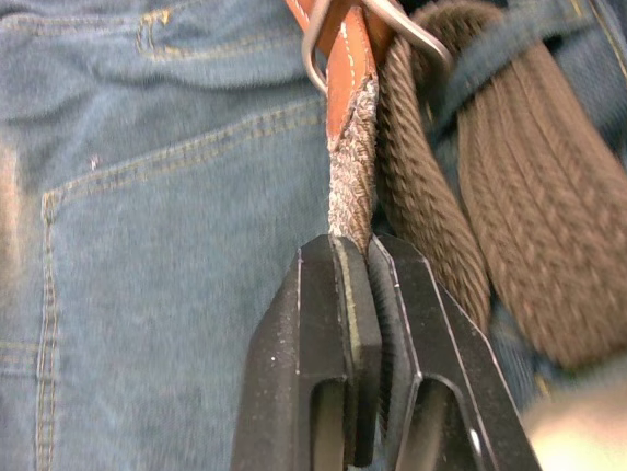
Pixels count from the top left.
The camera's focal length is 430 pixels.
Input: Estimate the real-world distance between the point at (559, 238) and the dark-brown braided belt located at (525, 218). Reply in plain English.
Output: I get 0.8 centimeters.
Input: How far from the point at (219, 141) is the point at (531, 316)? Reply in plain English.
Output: My estimate is 12.7 centimeters.
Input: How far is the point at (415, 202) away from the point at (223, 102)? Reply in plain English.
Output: ~10.8 centimeters
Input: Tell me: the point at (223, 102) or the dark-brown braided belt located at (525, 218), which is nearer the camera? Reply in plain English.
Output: The dark-brown braided belt located at (525, 218) is closest.
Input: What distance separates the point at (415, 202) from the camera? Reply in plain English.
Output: Roughly 9.3 centimeters from the viewpoint.
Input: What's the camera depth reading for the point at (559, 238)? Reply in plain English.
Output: I'd say 8.6 centimeters.
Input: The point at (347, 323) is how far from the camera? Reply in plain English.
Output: 6.5 centimeters, roughly.
